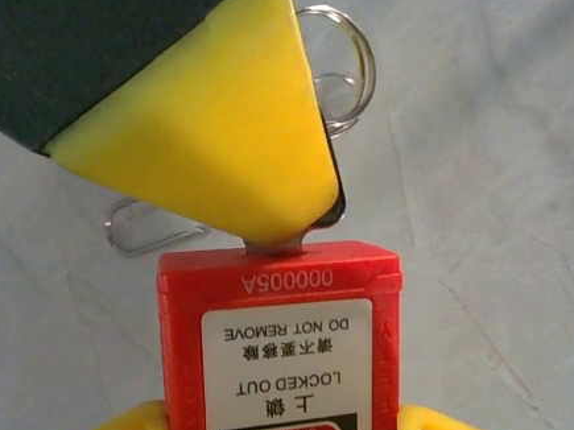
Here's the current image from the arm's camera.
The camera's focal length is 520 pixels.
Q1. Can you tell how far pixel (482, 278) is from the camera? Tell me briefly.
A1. Looking through the camera, pixel (482, 278) is about 20.1cm away.

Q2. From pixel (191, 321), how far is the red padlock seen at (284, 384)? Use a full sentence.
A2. The vector from pixel (191, 321) to the red padlock seen at (284, 384) has a length of 1.7cm.

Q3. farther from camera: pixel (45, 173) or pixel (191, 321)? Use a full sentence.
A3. Between pixel (45, 173) and pixel (191, 321), the one lying at greater depth is pixel (45, 173).

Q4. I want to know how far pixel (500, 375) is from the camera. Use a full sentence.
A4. The distance from the camera to pixel (500, 375) comes out to 19.2cm.

